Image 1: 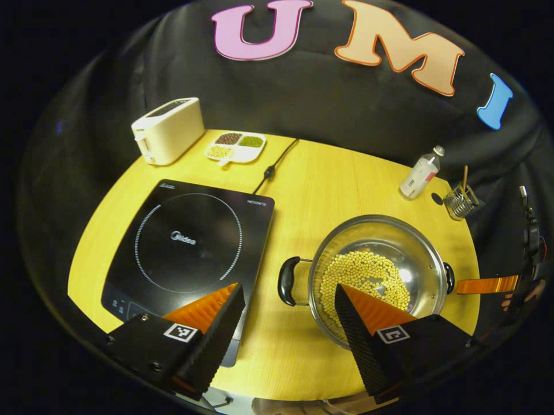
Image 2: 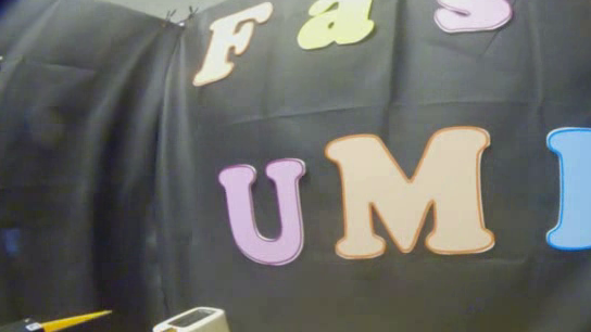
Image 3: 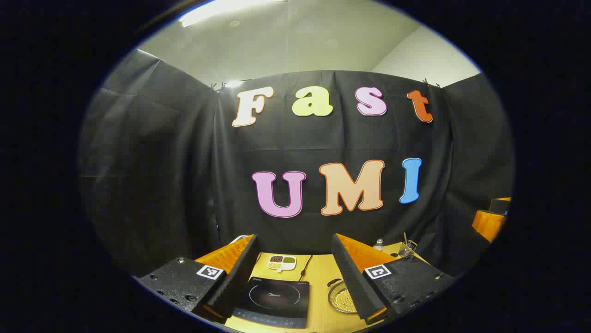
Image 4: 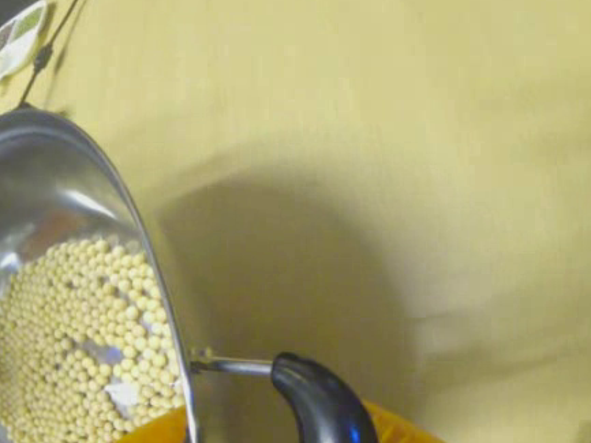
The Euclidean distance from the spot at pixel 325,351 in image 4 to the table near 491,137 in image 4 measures 0.189 metres.
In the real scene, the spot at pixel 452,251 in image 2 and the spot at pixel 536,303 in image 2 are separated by 0.241 metres, point to point.
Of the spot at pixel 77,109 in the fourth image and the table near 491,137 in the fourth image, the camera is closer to the table near 491,137 in the fourth image.
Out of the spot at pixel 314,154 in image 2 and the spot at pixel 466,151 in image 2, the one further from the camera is the spot at pixel 314,154 in image 2.
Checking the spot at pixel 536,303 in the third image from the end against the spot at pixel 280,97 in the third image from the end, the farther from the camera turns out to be the spot at pixel 280,97 in the third image from the end.
